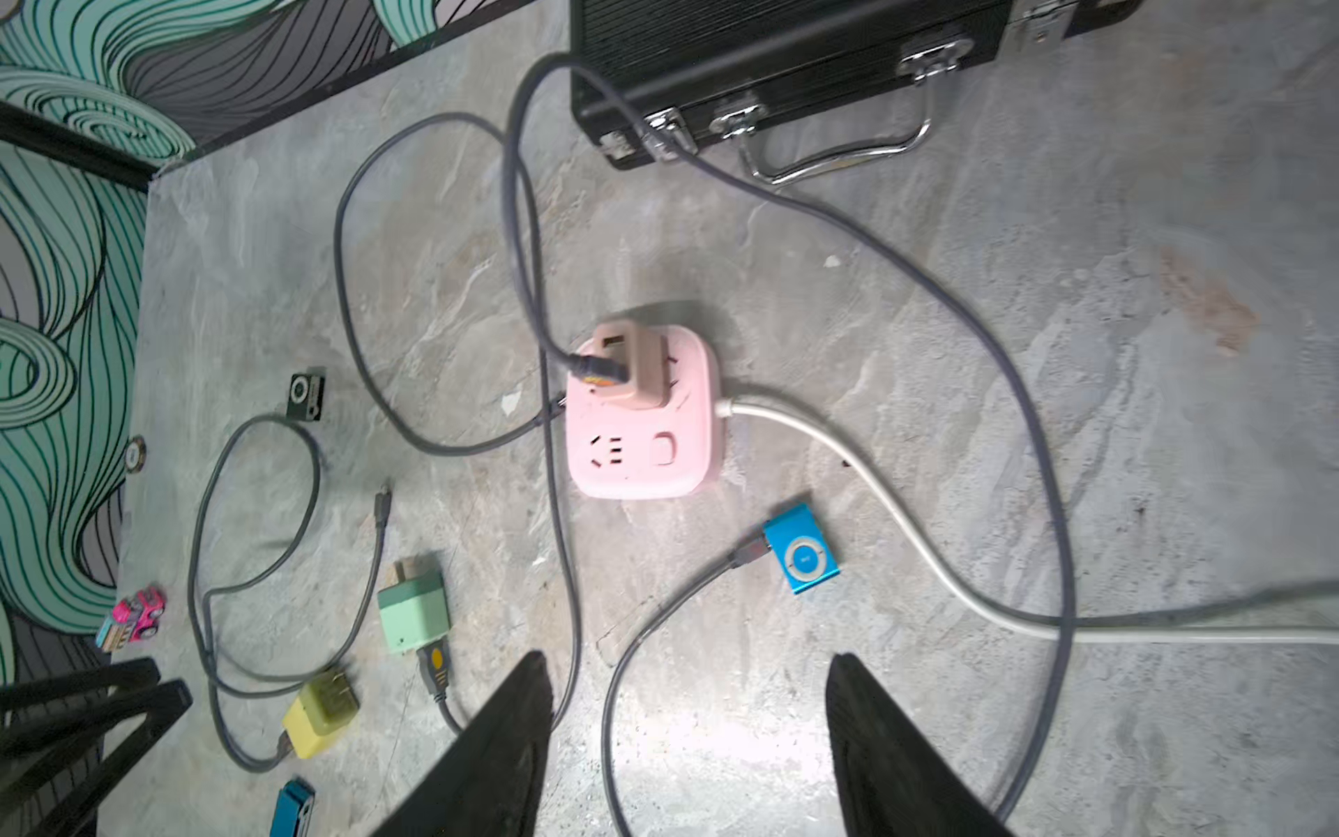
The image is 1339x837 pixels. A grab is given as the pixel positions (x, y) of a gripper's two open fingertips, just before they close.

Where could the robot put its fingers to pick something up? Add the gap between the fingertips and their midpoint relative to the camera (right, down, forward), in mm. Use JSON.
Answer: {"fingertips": [[673, 575], [697, 616]], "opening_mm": 27, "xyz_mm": [3, 108, 299]}

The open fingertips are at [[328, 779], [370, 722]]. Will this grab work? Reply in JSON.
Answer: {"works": false, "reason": "misses"}

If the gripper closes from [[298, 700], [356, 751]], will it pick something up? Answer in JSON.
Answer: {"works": true}

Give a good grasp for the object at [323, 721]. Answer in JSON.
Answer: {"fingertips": [[315, 672], [347, 752]]}

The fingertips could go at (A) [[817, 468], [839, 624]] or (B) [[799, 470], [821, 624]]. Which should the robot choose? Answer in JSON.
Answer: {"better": "B", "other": "slips"}

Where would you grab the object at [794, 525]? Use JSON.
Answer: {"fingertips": [[745, 495], [863, 604]]}

